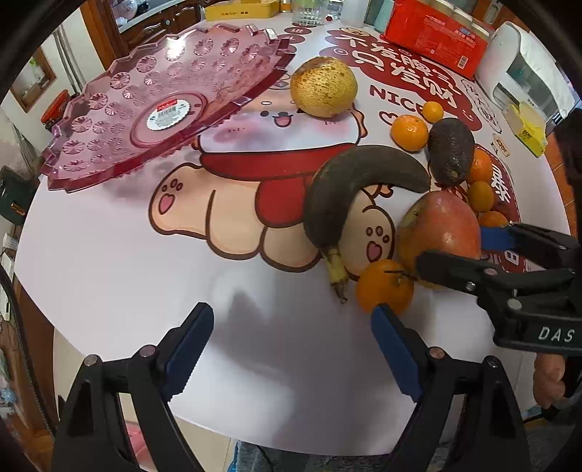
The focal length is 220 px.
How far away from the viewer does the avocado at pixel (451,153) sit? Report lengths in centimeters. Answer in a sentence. Looking through the camera, the avocado at pixel (451,153) is about 15.7 centimeters away.
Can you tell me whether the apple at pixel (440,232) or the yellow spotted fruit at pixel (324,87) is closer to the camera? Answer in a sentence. From the camera's viewpoint, the closer of the apple at pixel (440,232) and the yellow spotted fruit at pixel (324,87) is the apple.
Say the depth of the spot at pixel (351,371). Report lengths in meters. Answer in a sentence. Relative to the camera, the spot at pixel (351,371) sits at a depth of 0.137 meters.
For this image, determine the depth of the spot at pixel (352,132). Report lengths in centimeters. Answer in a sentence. The camera is separated from the spot at pixel (352,132) by 20.0 centimeters.
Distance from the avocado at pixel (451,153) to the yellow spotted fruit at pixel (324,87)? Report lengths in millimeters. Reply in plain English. Straight-line distance, the yellow spotted fruit at pixel (324,87) to the avocado at pixel (451,153): 133 millimeters.
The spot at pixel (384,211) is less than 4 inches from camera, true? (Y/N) N.
